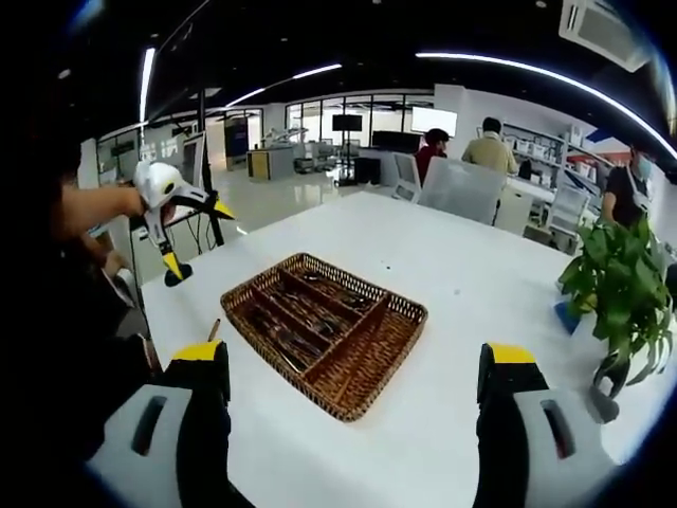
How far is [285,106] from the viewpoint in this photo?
5854mm

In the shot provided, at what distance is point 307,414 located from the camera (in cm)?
25.9

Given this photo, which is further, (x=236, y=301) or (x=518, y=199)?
(x=518, y=199)

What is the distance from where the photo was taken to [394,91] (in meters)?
4.882

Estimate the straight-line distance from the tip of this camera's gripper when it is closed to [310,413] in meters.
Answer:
0.246

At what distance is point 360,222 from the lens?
0.936m

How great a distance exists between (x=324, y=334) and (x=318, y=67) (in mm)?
5112

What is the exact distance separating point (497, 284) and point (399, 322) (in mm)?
387

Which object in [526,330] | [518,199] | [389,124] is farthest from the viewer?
[389,124]

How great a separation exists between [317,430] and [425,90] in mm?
6389

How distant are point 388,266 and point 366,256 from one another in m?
0.080

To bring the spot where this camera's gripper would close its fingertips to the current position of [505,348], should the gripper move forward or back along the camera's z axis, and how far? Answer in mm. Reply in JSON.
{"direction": "back", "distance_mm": 47}

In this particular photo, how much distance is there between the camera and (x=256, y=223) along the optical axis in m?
2.863

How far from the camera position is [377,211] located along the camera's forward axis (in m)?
1.058

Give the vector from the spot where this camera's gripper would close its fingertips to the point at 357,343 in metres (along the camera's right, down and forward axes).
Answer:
(0.001, 0.122, 0.254)

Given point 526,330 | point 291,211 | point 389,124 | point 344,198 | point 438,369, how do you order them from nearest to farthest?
point 438,369 → point 526,330 → point 344,198 → point 291,211 → point 389,124

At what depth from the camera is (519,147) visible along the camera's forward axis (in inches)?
136.49

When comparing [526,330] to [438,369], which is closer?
[438,369]

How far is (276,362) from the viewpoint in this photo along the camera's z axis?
0.306 metres

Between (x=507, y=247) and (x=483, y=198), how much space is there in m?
0.347

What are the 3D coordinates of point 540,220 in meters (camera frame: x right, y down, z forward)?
(2.627, -0.360, 2.250)

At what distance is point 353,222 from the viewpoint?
3.053 ft

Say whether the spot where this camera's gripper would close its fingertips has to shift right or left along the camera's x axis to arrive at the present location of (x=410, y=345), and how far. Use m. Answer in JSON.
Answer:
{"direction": "right", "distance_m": 0.095}

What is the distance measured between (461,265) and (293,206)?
10.388 feet

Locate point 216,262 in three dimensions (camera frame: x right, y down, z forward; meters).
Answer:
(-0.421, 0.051, 0.611)

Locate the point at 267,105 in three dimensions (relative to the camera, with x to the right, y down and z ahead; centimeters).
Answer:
(-262.8, -446.7, 567.6)

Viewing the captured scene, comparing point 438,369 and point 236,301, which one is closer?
point 438,369
